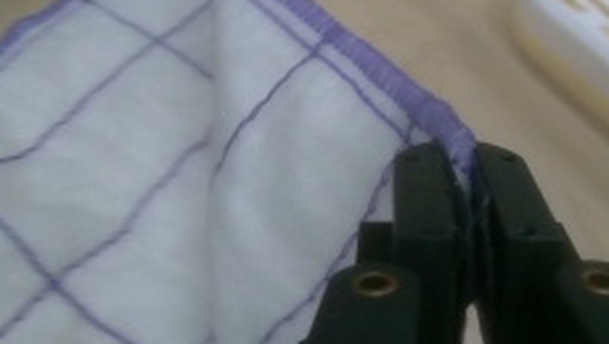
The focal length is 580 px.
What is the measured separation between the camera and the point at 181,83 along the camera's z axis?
21.7cm

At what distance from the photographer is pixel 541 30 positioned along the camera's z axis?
0.21m

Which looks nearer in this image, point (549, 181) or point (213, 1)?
point (549, 181)

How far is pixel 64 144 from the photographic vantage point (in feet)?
0.67

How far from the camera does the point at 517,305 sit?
72mm

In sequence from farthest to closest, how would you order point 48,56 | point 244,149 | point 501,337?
1. point 48,56
2. point 244,149
3. point 501,337

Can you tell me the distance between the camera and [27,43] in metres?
0.23

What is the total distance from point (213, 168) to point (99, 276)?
4.6 centimetres

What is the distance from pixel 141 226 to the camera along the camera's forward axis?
188 mm

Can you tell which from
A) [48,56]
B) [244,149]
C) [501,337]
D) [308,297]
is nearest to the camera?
[501,337]

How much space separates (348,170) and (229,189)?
0.04 metres

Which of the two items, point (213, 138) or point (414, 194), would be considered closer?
point (414, 194)

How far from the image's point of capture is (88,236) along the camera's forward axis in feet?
0.61

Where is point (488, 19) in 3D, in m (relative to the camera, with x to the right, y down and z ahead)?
(0.078, -0.065, 0.234)

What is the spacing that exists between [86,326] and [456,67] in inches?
6.08

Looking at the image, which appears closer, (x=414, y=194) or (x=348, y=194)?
(x=414, y=194)

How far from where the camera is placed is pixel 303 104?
0.629 feet

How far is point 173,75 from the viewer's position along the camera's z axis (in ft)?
0.72

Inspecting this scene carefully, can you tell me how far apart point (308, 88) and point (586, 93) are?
10.5 cm

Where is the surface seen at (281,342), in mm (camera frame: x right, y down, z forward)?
(-5, 46, 160)

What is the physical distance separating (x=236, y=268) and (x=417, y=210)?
0.10 m

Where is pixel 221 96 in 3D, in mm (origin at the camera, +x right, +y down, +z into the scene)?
(-27, -26, 202)

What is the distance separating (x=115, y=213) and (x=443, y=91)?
122 millimetres
